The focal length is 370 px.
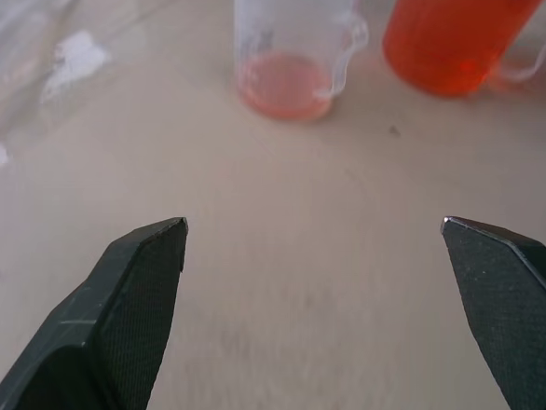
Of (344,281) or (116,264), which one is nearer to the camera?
(116,264)

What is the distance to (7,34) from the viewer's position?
0.244 metres

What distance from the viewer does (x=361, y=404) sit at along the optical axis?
0.142 meters

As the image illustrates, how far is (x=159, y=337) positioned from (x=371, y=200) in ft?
0.483

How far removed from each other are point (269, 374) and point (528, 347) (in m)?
0.103

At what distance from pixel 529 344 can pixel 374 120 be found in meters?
0.190

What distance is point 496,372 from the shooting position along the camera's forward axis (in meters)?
0.077

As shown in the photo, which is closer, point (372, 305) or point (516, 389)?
point (516, 389)

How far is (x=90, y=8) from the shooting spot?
0.869 ft

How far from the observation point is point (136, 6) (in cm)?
27.2

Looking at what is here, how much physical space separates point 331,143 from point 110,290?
0.178 meters

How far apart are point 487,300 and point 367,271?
3.67 inches

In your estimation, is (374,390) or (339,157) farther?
(339,157)

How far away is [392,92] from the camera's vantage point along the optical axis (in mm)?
256

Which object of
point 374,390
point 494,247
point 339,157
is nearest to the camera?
point 494,247

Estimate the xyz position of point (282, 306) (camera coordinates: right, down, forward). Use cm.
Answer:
(0.4, 4.5, 16.2)

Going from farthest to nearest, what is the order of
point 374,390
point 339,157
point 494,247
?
point 339,157
point 374,390
point 494,247

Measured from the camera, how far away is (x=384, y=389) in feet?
0.473

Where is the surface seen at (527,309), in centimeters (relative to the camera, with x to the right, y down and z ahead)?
(4.7, 1.9, 6.7)

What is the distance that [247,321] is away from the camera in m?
0.156

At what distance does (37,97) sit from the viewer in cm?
21.8

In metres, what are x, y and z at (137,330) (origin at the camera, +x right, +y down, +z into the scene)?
(-0.025, 0.023, 0.068)

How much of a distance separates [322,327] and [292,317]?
1.4 cm
